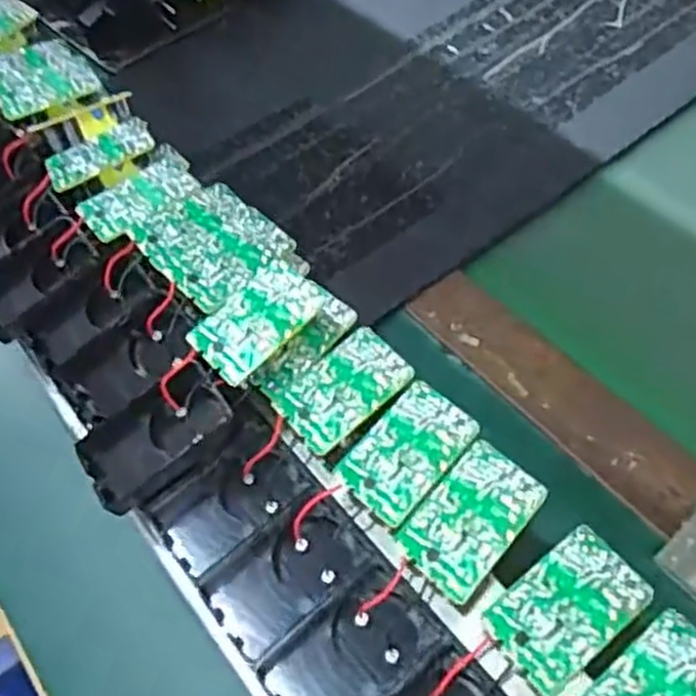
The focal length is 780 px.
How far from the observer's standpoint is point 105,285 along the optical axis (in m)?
0.420

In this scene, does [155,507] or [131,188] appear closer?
[155,507]

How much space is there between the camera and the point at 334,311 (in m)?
0.407

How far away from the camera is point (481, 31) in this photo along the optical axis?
0.656 m

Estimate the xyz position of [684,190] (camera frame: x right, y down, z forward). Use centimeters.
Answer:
(23.4, -11.2, 55.3)

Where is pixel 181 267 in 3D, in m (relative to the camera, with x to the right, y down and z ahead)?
(-0.086, -0.042, 0.393)

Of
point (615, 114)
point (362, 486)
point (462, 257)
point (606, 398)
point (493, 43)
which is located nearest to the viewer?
point (362, 486)

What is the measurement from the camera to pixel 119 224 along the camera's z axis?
415 mm

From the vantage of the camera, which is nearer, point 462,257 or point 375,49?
point 462,257

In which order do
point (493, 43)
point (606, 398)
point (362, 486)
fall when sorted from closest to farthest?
1. point (362, 486)
2. point (606, 398)
3. point (493, 43)

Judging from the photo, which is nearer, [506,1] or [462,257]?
[462,257]

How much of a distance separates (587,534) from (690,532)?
0.346ft

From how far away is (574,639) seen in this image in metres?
0.322

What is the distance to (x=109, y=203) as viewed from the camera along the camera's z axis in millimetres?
423

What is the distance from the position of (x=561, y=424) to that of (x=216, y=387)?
209mm

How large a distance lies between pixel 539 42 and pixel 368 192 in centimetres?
21.8

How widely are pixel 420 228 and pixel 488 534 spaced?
0.260m

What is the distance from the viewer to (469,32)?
0.658 m

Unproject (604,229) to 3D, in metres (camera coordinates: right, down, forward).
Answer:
(0.174, -0.082, 0.539)

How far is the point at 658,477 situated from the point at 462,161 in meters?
0.259

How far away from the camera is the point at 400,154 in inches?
22.94

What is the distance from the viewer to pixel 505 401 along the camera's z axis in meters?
0.473

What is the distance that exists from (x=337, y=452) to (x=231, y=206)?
5.85 inches
